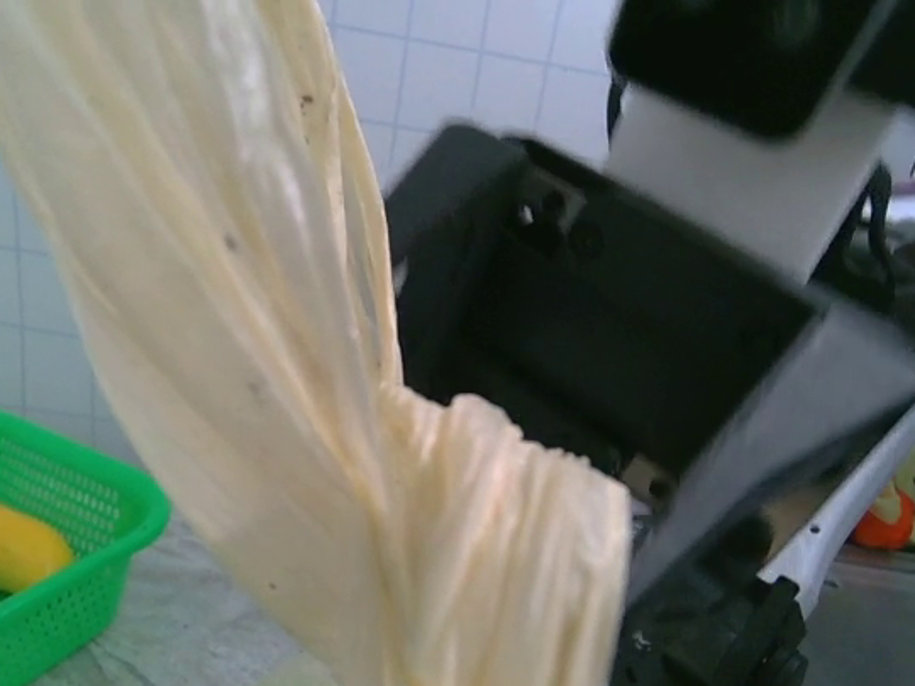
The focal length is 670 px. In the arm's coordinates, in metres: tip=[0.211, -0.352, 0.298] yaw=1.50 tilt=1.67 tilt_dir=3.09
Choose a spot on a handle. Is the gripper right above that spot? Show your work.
Handle: at (375, 510)
Spot straight below the gripper: below the picture
Offset right in the picture ≈ -0.008 m
Offset up in the picture ≈ -0.022 m (measured in the arm's xy plane; from this camera angle, the point appears above the landing spot)
Picture right, in the arm's axes = (cos(yaw), sin(yaw)) = (cos(1.50), sin(1.50)) = (0.071, 0.997)
Picture up, in the arm's axes = (-sin(yaw), cos(yaw)) = (-0.997, 0.071)
Move = offset right × picture right + offset up × picture up = -0.008 × (0.071, 0.997) + (-0.022) × (-0.997, 0.071) = (0.021, -0.010) m
Goal = tip + move = (0.211, -0.352) + (0.021, -0.010) = (0.232, -0.362) m
Length of the move = √(0.021² + (-0.010)²) = 0.023 m
Lined up (within 0.02 m)? 0.023 ≥ 0.02, so no
